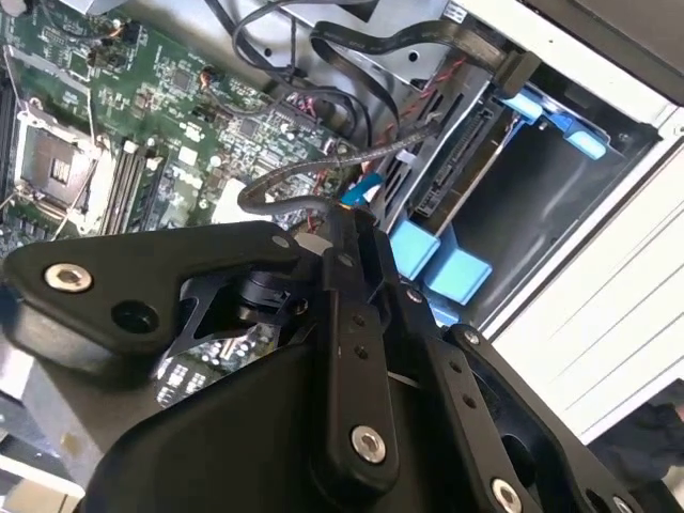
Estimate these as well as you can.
Checking: how far is the small blue connector near (359,192) from my camera right now?
A) 18.5 inches
B) 9.7 inches
C) 67.7 inches
D) 35.4 inches
B
Checking: how far is the spot at (667,188) from my camera right now?
A) 7.0 inches
B) 13.0 inches
B
Checking: how far is the spot at (314,454) from my camera right now?
A) 2.5 inches
B) 6.9 inches
C) 4.2 inches
D) 1.5 inches
A
